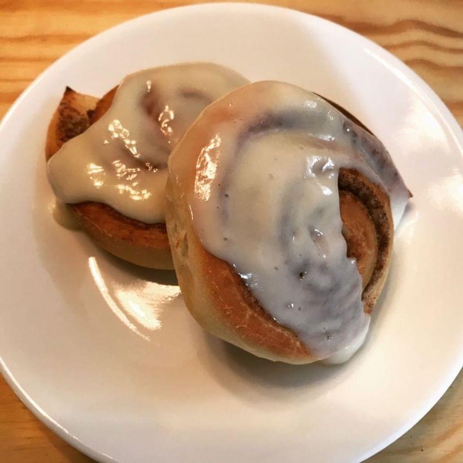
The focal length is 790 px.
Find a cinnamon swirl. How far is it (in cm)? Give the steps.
Pixel: (281, 222)
Edges: (261, 82), (304, 362)
Size in the image = √((304 - 261)² + (362 - 82)²) = 283 px
Physical size ≈ 10.0 cm
Depth = focal length · physical size / size in the image = 790 · 10.0 / 283 = 27.9 cm
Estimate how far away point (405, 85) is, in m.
0.340
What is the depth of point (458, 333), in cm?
29.3
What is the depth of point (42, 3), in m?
0.407
